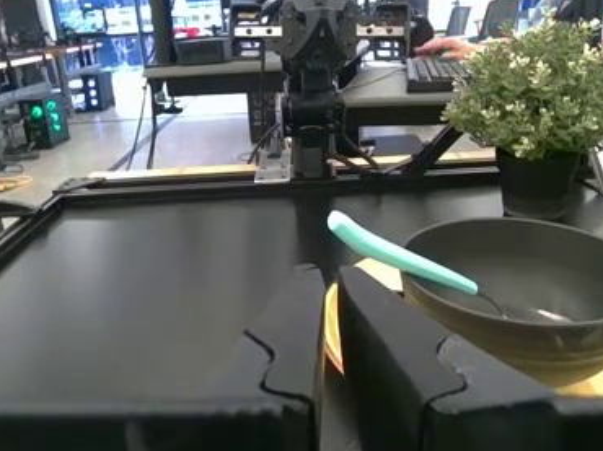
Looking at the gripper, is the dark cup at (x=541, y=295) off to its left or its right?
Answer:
Right
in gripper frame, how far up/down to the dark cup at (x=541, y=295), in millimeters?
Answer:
130mm down
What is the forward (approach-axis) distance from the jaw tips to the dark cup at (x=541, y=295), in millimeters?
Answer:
224mm
